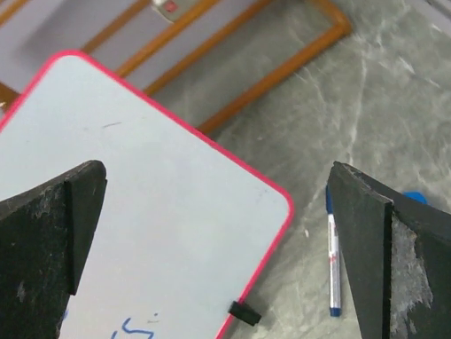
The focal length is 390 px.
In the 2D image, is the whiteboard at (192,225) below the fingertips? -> Yes.
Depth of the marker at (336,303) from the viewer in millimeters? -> Roughly 369 millimeters.
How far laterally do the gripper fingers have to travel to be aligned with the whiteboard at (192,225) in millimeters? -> 34 millimeters left.
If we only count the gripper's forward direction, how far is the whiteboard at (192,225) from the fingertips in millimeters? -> Roughly 88 millimeters.
